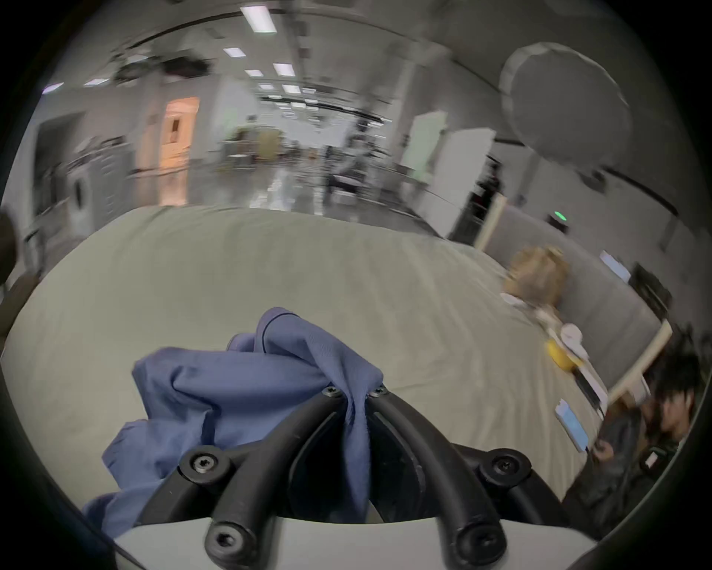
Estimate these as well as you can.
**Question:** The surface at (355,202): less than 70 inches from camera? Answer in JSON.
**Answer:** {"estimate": false}

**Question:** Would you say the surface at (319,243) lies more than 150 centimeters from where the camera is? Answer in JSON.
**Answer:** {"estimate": false}

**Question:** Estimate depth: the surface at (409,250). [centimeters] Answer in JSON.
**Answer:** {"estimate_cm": 81.0}

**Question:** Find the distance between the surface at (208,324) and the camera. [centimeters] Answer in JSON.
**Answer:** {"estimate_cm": 29.2}

